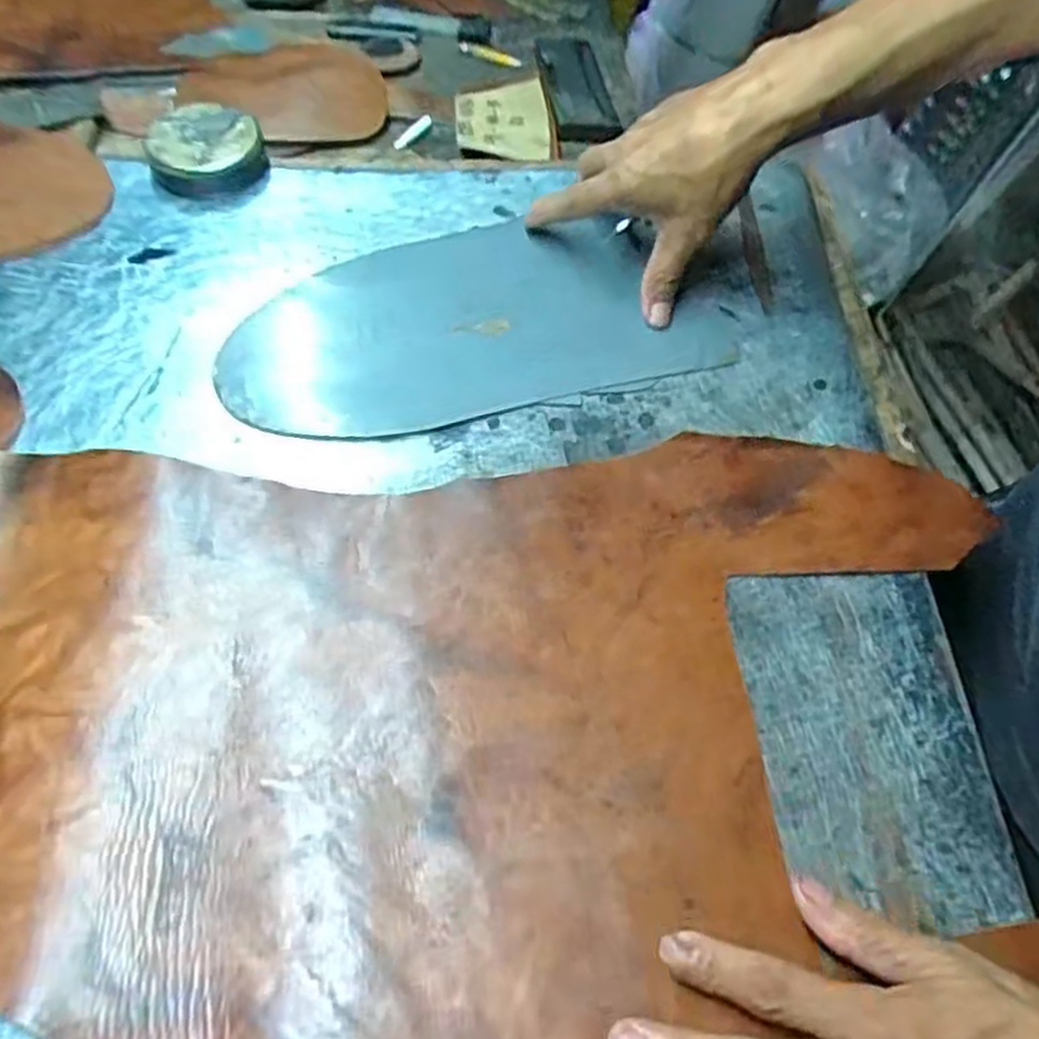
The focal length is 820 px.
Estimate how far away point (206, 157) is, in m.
0.548
